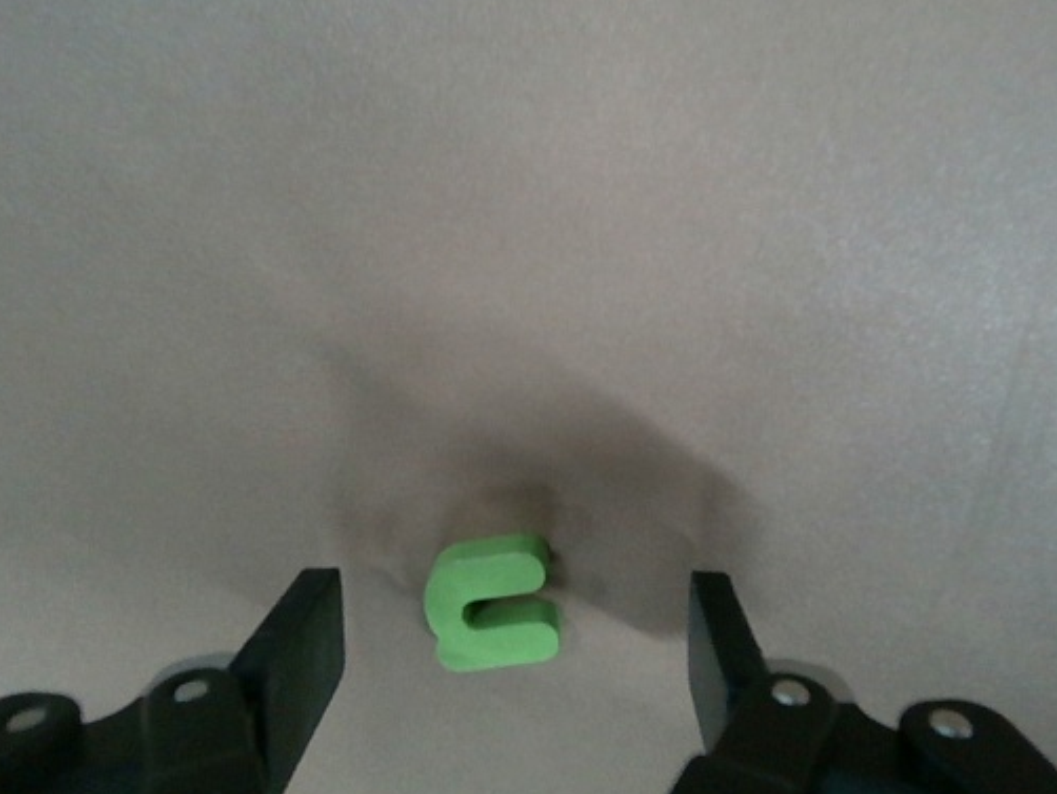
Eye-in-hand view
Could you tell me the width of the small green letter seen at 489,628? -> around 0.021 m
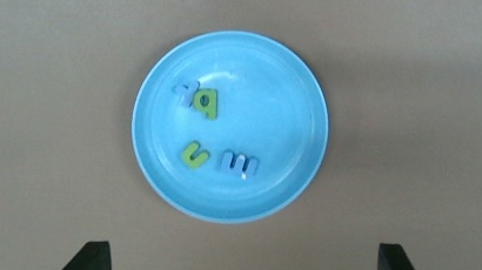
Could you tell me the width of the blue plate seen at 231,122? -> around 0.200 m
